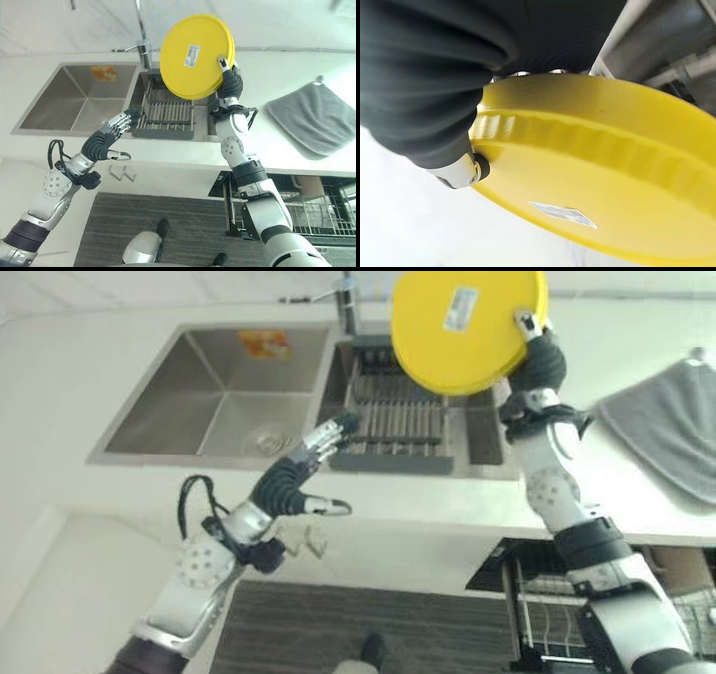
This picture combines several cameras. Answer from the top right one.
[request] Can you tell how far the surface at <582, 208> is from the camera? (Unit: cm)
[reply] 13.2
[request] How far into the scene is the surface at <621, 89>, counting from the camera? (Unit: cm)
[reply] 6.4
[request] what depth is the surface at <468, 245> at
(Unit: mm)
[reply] 535
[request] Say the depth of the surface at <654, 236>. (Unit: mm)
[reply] 121
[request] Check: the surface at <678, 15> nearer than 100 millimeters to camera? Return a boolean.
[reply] False
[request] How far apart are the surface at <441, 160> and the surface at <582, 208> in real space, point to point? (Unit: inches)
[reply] 4.2
